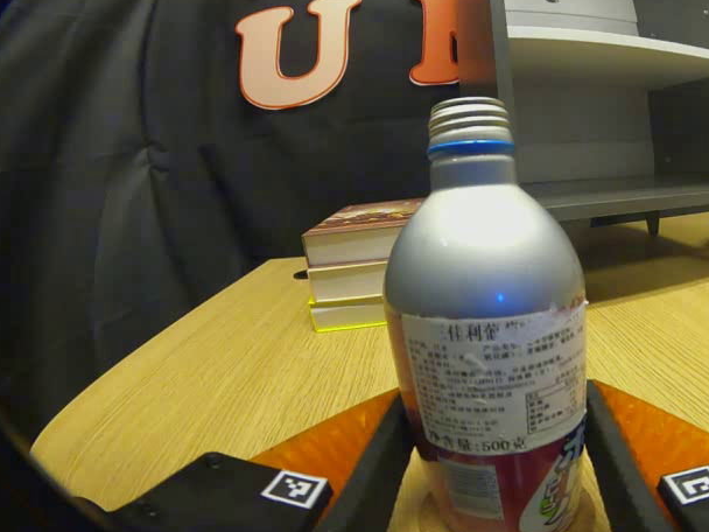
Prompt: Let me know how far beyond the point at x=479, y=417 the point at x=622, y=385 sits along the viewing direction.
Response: About 5.2 inches.

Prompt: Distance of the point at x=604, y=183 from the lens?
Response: About 17.1 inches.

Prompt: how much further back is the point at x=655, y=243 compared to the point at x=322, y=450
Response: About 14.8 inches.

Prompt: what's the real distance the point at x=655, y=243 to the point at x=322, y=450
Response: About 25.6 inches.

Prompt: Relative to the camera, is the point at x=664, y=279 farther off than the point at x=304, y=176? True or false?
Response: False.

